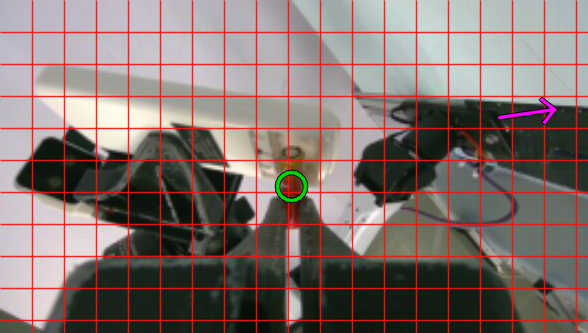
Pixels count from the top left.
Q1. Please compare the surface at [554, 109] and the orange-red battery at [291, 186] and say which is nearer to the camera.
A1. The orange-red battery at [291, 186]

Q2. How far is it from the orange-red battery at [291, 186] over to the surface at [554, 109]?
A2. Approx. 0.279 metres

